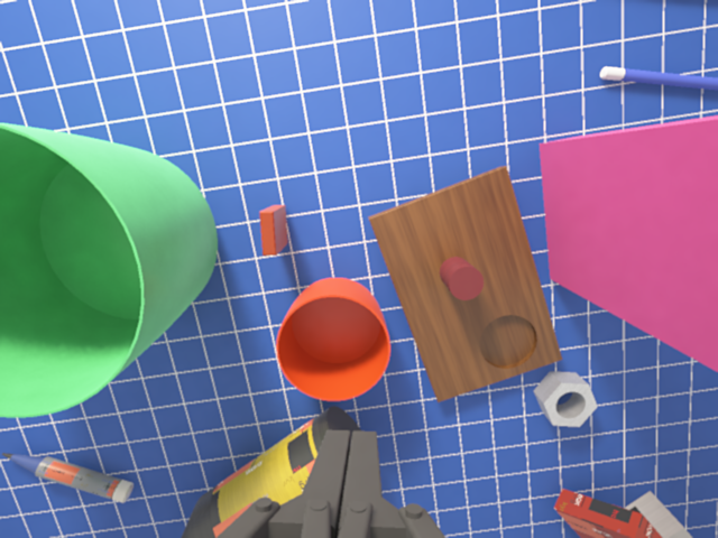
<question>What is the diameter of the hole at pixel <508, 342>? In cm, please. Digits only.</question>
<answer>4.6</answer>
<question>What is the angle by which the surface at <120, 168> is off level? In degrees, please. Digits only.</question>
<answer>89</answer>
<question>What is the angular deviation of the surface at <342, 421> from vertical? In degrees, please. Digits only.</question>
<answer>0</answer>
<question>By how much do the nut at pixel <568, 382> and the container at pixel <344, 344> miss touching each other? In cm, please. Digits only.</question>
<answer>14.1</answer>
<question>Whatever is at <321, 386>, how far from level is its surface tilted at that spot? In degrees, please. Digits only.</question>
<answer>89</answer>
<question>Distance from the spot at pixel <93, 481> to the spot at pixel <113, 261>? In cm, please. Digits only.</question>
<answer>19.5</answer>
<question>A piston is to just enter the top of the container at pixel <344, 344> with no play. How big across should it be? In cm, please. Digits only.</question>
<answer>7.6</answer>
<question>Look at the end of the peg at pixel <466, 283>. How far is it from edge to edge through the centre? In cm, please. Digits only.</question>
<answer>2.4</answer>
